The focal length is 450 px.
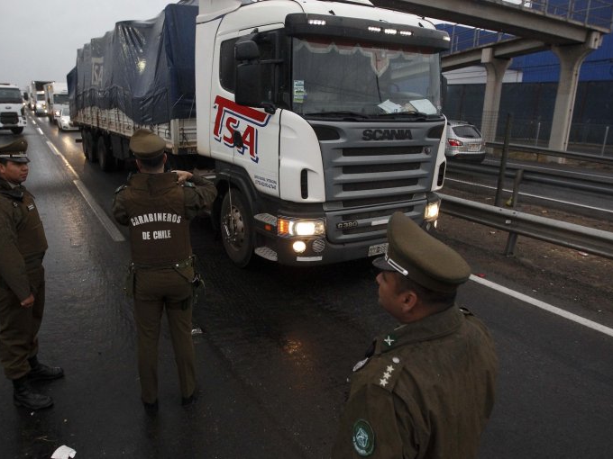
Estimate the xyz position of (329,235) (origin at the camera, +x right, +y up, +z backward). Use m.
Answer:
(0.24, -0.06, -4.87)

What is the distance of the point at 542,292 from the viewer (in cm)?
553

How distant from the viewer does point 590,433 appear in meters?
3.22

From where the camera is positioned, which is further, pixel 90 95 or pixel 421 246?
pixel 90 95

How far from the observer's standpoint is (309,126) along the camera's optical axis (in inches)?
179

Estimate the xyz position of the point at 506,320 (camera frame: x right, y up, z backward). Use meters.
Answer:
(2.04, -0.94, -4.79)

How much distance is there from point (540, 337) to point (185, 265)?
3454mm

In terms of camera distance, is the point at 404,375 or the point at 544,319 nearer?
the point at 404,375

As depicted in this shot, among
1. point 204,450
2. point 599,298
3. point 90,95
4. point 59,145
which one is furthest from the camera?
point 59,145

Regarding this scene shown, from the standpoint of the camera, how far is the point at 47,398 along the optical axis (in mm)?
3236

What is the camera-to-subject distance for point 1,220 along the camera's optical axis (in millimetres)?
2949

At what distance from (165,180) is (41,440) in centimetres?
193

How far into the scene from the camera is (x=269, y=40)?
4767 millimetres

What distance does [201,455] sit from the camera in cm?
285

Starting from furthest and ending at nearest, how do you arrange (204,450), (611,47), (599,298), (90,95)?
(611,47)
(90,95)
(599,298)
(204,450)

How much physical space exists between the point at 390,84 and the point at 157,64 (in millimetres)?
4584

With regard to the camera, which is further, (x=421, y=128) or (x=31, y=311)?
(x=421, y=128)

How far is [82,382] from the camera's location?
3.54m

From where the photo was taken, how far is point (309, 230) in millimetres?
4775

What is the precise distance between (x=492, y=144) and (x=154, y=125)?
40.9 ft

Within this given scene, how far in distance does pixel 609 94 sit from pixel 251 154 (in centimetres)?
3386

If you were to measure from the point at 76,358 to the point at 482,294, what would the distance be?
14.3 feet

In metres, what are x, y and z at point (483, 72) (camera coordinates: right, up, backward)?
(15.38, 13.72, -40.56)
